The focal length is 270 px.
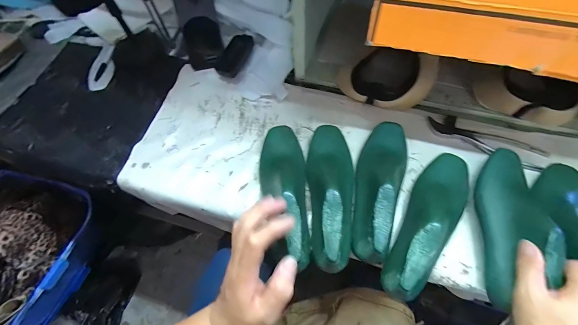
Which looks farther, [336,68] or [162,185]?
[336,68]

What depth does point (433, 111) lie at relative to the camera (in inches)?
19.73

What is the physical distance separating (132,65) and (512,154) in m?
0.77

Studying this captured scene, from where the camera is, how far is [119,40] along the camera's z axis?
0.60 meters

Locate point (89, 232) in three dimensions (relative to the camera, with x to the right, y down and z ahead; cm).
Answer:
(-64.7, 22.7, 86.6)

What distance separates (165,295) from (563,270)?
3.856 ft

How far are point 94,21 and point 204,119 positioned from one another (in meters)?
0.39

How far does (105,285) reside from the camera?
95.5cm

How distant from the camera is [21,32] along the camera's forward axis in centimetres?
64.3

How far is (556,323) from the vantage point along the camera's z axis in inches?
10.42

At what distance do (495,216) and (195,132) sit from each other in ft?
1.65

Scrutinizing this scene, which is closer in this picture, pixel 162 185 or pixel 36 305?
pixel 162 185

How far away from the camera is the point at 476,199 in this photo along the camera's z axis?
40.5 centimetres

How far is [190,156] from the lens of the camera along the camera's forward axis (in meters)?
0.48

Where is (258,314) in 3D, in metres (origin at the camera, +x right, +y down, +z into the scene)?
(-0.031, 0.160, 0.281)

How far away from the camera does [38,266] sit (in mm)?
743

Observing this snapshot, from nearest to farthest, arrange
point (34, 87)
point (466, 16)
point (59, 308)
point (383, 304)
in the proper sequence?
1. point (466, 16)
2. point (383, 304)
3. point (34, 87)
4. point (59, 308)

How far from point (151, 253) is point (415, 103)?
1.04 meters

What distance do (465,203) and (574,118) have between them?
27.2cm

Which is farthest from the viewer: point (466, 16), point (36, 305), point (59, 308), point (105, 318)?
point (105, 318)

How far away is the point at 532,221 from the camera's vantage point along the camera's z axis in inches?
13.16

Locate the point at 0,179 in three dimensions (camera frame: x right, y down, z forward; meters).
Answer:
(-0.970, 0.058, 0.899)
